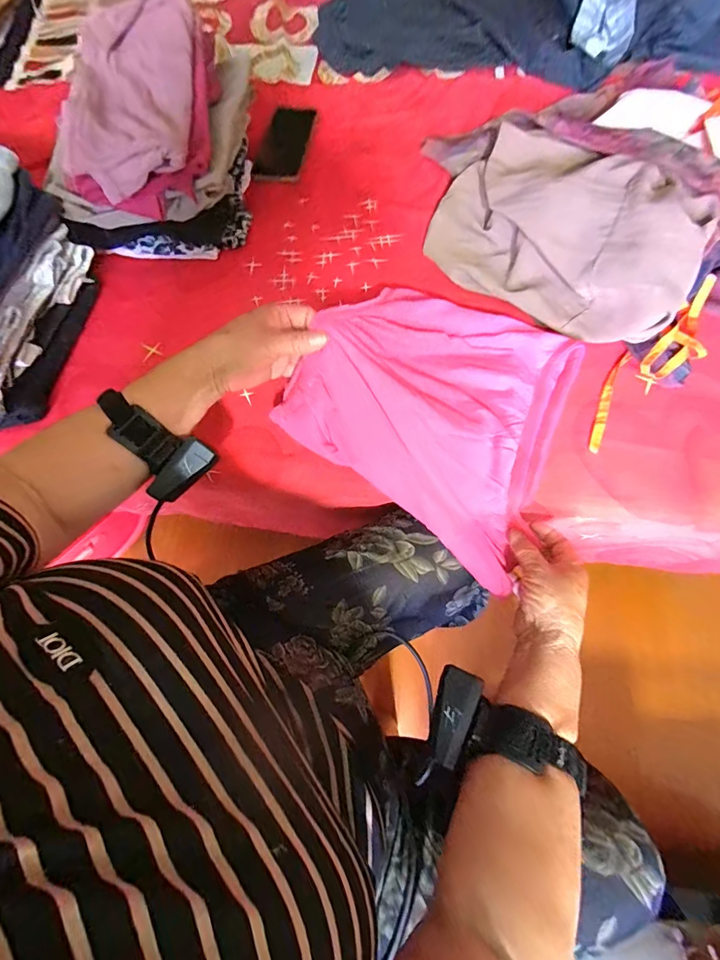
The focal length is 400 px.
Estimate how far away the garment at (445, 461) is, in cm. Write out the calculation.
Opposite edges: (284, 389), (542, 469)
Physical size ≈ 29.4 cm
Size in the image = √((542 - 284)² + (469 - 389)²) = 270 px
Distance from the camera = focal length · physical size / size in the image = 400 · 29.4 / 270 = 43.6 cm
